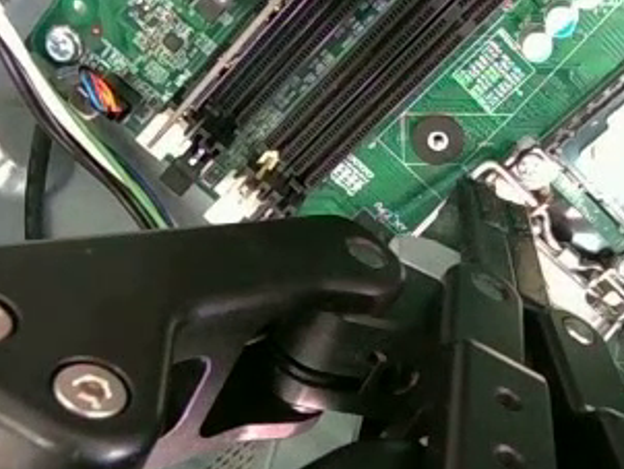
What's the camera's distance to the spot at pixel column 44, row 286?
(1) 26.0 cm
(2) 14.9 cm
(3) 8.5 cm
(4) 4.9 cm
-> (3) 8.5 cm
How much farther away does the spot at pixel column 589, row 420 sit than the spot at pixel column 1, row 356?
-> 2.3 cm
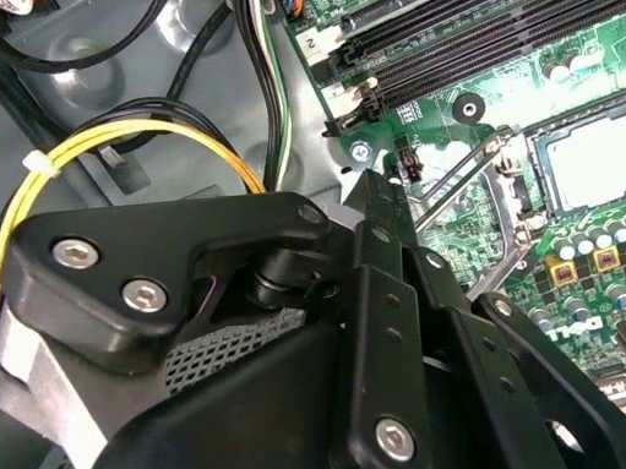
What's the camera's distance to the spot at pixel column 430, row 202?
(1) 84.1 cm
(2) 19.7 cm
(3) 40.7 cm
-> (2) 19.7 cm
How much farther away does the spot at pixel column 56, row 119 sit than the spot at pixel column 120, row 323?
(1) 1.9 cm
(2) 3.7 cm
(3) 7.1 cm
(4) 13.9 cm
-> (4) 13.9 cm
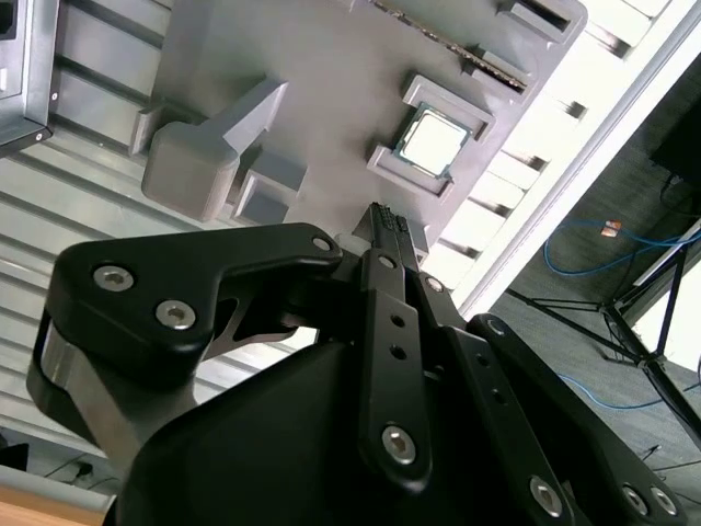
What's the camera's distance to the spot at pixel column 65, row 350?
(1) 7.4 cm
(2) 32.6 cm
(3) 15.6 cm
-> (1) 7.4 cm
